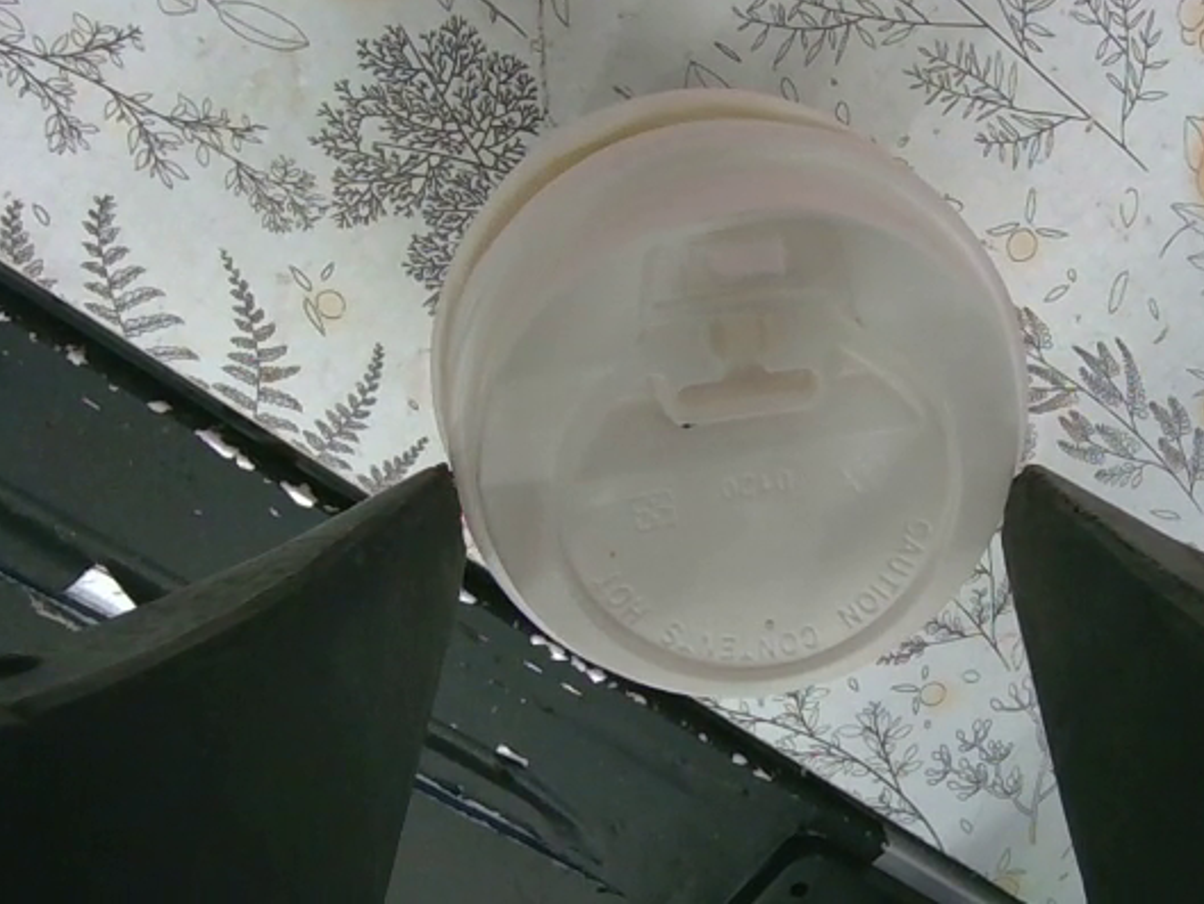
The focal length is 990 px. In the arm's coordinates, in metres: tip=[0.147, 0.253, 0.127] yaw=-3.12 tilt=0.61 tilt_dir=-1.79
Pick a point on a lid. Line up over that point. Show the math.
Lid: at (729, 381)
Where the gripper would land: (732, 489)
Error right in the image ~ -0.002 m
Error up in the image ~ 0.021 m
Image right, in the arm's axes = (cos(yaw), sin(yaw)) = (cos(-3.12), sin(-3.12)) = (-1.000, -0.022)
Image up, in the arm's axes = (-sin(yaw), cos(yaw)) = (0.022, -1.000)
Move = error right * image right + error up * image up = -0.002 * (-1.000, -0.022) + 0.021 * (0.022, -1.000) = (0.002, -0.021) m
Goal = tip + move = (0.147, 0.253) + (0.002, -0.021) = (0.149, 0.232) m
Length of the move = sqrt(0.002**2 + (-0.021)**2) = 0.021 m
Already lined up (within 0.02 m)? 0.021 >= 0.02, so no
